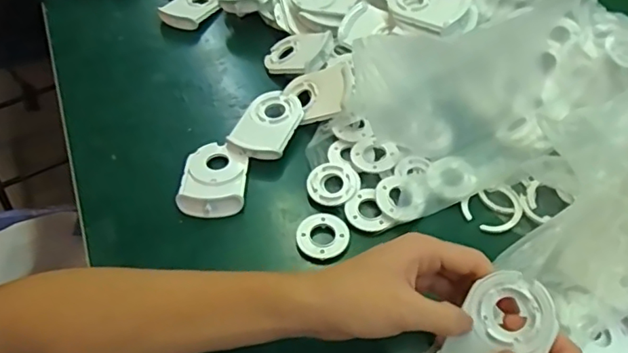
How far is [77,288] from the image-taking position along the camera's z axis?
358 millimetres

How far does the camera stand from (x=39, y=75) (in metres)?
1.748

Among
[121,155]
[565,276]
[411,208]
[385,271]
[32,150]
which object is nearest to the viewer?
[385,271]

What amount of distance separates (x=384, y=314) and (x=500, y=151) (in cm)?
23.1

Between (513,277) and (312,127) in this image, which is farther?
(312,127)

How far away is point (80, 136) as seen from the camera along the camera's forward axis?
0.555 metres

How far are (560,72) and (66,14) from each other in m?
0.610

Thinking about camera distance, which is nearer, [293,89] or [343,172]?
[343,172]

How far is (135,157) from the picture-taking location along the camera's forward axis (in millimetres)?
520

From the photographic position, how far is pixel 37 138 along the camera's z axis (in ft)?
5.806

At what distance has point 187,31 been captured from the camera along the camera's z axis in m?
0.669

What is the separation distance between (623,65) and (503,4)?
14.2 cm

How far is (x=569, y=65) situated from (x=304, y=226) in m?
0.322

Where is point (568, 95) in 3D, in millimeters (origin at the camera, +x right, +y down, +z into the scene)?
(240, -76, 507)

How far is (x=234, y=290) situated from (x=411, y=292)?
11.5 centimetres

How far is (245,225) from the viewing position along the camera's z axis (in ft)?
1.584

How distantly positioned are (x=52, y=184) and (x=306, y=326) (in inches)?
55.79

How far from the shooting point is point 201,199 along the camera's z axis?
0.471m

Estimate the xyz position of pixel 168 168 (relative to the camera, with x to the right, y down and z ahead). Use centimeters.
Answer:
(-13.6, -0.7, 50.3)

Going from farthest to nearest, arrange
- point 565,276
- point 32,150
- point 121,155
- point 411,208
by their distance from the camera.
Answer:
point 32,150 > point 121,155 > point 411,208 > point 565,276

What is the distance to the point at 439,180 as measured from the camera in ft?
1.555

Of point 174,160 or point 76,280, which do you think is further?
point 174,160

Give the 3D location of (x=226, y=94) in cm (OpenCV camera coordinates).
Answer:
(-9.6, -9.0, 59.0)
